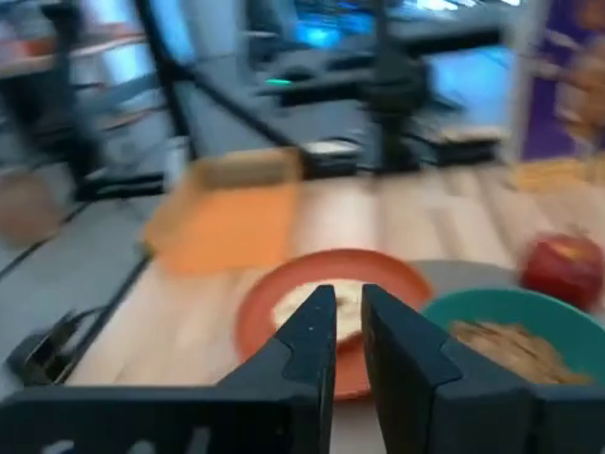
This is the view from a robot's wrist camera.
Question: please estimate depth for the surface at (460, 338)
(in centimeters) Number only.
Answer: 32.5

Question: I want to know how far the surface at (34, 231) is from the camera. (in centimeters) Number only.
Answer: 256.8

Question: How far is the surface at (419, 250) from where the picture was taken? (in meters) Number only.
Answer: 0.507

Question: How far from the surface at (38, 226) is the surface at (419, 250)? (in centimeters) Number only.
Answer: 271.3

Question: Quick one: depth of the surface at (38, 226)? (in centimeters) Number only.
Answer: 255.9

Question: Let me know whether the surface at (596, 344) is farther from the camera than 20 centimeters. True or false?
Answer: True

